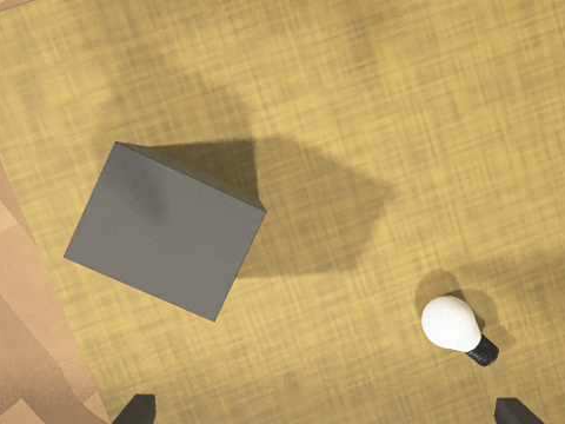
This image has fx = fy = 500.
Q1. I'd like the distance from the camera to the surface at (250,74). Answer in inches. Roughly is fine. Spell it out.
A1. ten inches

Q2. I'd like the distance from the camera to the block near (166,229). Answer in inches. Roughly is fine. Spell it out.
A2. seven inches

Q3. I'd like the distance from the camera to the bulb near (457,329). Answer in inches. Roughly is fine. Spell it out.
A3. ten inches

Q4. I'd like the distance from the camera to the surface at (147,239). Answer in inches. Roughly is fine. Spell it out.
A4. seven inches

Q5. I'd like the distance from the camera to the surface at (430,113). Answer in inches. Roughly is fine. Spell it out.
A5. ten inches

Q6. I'd like the distance from the camera to the surface at (386,167). Answer in inches. Roughly is fine. Spell it out.
A6. ten inches

Q7. How far away from the viewer does the surface at (539,323) sit (inches)? Roughly is fine. Spell it out.
A7. eleven inches

